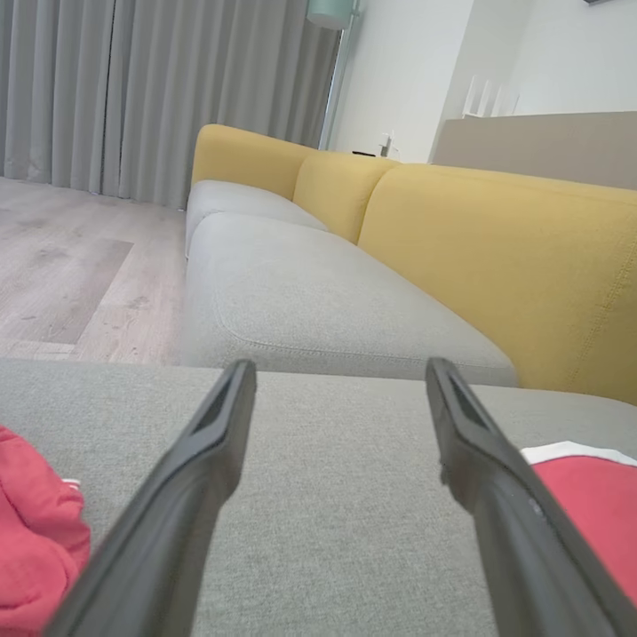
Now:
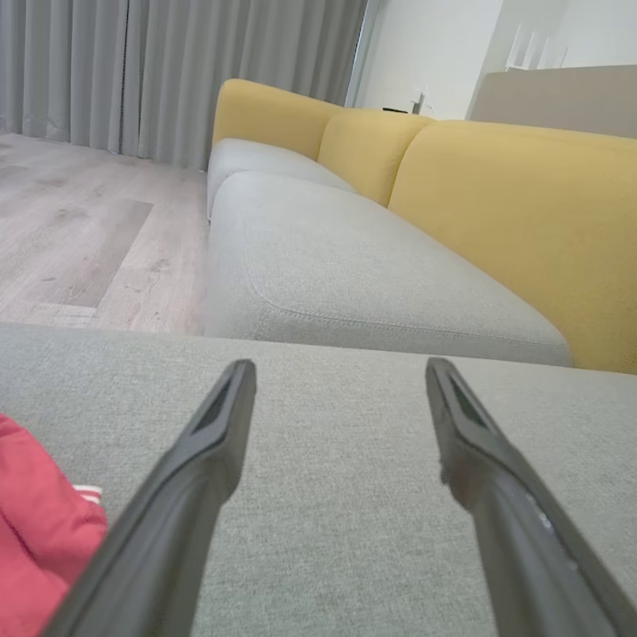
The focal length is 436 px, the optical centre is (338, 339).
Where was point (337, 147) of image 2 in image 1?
[310, 188]
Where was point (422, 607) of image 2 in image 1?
[330, 566]
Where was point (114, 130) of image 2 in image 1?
[95, 171]
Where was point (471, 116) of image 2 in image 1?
[432, 160]
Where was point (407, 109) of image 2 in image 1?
[375, 152]
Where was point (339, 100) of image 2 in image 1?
[313, 143]
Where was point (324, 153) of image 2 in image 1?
[299, 193]
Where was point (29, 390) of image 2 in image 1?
[20, 410]
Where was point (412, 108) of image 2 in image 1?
[380, 151]
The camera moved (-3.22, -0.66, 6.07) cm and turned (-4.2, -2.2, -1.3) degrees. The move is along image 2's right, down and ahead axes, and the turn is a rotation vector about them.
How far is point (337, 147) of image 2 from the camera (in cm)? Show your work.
In image 1: (310, 188)
Lens distortion: small
Corrected for the turn = (310, 188) rotated by (4.2, 2.2, 1.3) degrees = (330, 151)
Parallax in x = 330 - 337 = -7 px, too small to triangulate
Depth by eye ~ 220.1 cm
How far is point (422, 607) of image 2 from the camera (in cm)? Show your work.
In image 1: (330, 566)
Lens distortion: small
Corrected for the turn = (330, 566) rotated by (4.2, 2.2, 1.3) degrees = (342, 527)
Parallax in x = 342 - 422 = -80 px
Pixels from centre = 342 - 338 = 4 px
Depth = (focal length * move right - pixels from centre * move ahead) / parallax = (436 * (-3.22) - 4 * 6.07) / (-80) = (-1403.92 - 24.28) / (-80) = -1428.2 / (-80) = 17.9 cm
